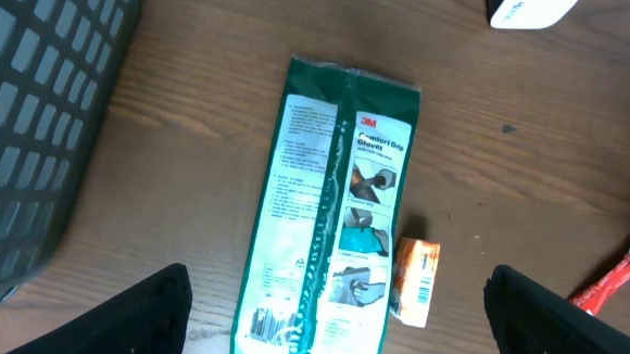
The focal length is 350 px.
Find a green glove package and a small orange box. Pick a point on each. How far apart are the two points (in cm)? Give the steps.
Green glove package: at (317, 269), depth ~ 31.3 cm
Small orange box: at (416, 252), depth ~ 32.3 cm
Gap in the image plane ~ 9.1 cm
Depth gap = 32.3 - 31.3 = 1.0 cm
Distance = sqrt(gap in the image plane**2 + depth gap**2) = sqrt(9.1**2 + 1.0**2) = 9.2 cm
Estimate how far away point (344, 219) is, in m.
0.321
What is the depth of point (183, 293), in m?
0.099
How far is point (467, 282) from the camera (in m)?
0.376
